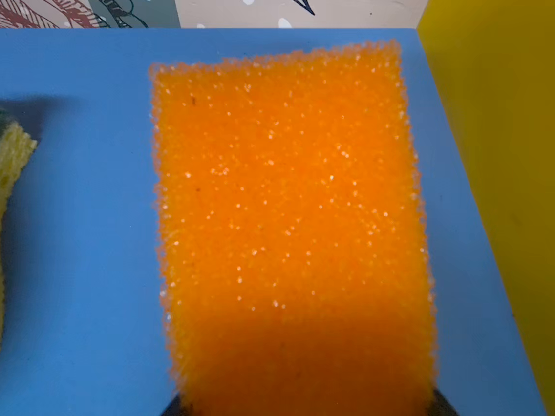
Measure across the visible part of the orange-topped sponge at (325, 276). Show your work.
Actual size ≈ 6.5 cm
Opposite edges: (165, 289), (428, 268)
Size in pixels = √((428 − 165)² + (289 − 268)²) = 264 px
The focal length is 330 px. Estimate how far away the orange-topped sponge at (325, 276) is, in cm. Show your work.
Distance from the camera = focal length × actual size / size in pixels = 330 × 6.5 / 264 = 8.1 cm
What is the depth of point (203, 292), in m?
0.08
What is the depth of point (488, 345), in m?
0.13
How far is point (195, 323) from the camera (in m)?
0.08
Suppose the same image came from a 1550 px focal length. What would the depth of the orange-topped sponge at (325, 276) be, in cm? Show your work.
Distance from the camera = focal length × actual size / size in pixels = 1550 × 6.5 / 264 = 38.2 cm
